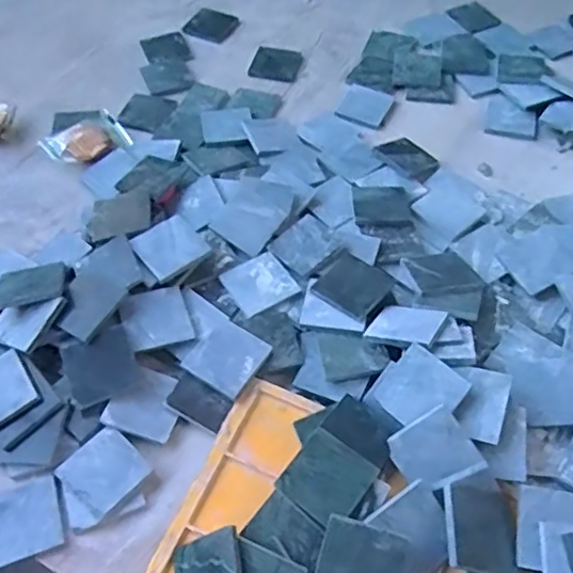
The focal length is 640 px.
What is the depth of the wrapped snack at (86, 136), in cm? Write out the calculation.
Opposite edges: (44, 151), (123, 127)
Actual size ≈ 8.2 cm
Apparent size = √((123 - 44)² + (151 - 127)²) = 83 px
Depth = focal length × actual size / apparent size = 640 × 8.2 / 83 = 63.2 cm
